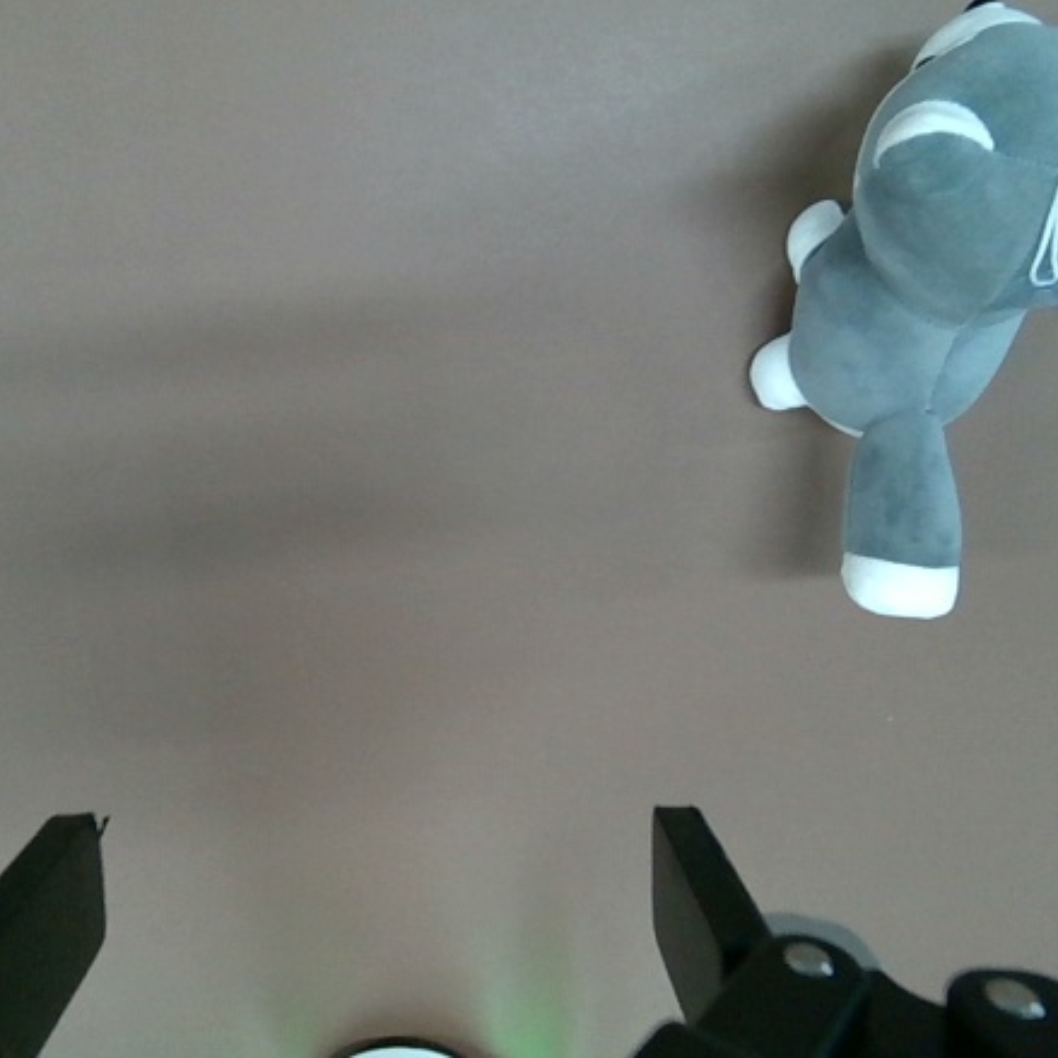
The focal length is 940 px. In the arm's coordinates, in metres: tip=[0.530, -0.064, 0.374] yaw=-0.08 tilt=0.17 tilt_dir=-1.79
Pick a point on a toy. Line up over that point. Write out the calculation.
Toy: at (1025, 153)
Where the gripper would land: (428, 400)
Offset right in the picture ≈ 0.228 m
Offset up in the picture ≈ 0.122 m
Picture right, in the arm's axes = (cos(yaw), sin(yaw)) = (cos(-0.08), sin(-0.08)) = (0.997, -0.080)
Picture up, in the arm's axes = (-sin(yaw), cos(yaw)) = (0.080, 0.997)
Move = offset right * picture right + offset up * picture up = 0.228 * (0.997, -0.080) + 0.122 * (0.080, 0.997) = (0.237, 0.103) m
Target = tip + move = (0.530, -0.064) + (0.237, 0.103) = (0.767, 0.039) m
Length of the move = sqrt(0.237^2 + 0.103^2) = 0.258 m
Lined up already (within 0.02 m)? 0.258 >= 0.02, so no
